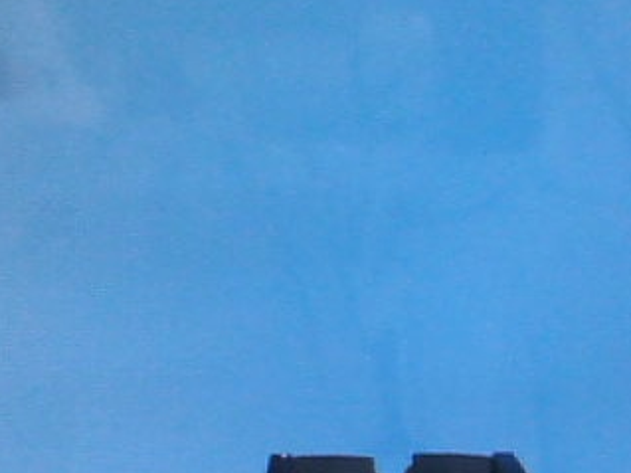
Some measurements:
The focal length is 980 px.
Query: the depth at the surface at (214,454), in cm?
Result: Depth: 38.9 centimetres.
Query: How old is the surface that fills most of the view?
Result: Can't tell from the photo.
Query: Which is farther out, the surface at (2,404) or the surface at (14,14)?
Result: The more distant is the surface at (2,404).
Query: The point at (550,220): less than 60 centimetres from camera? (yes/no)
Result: yes
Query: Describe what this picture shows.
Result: A plain, faintly blotchy blue surface fills nearly the whole view, with two dark gripper tips showing at the bottom edge.
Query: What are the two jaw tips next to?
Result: Each other, with a gap between.
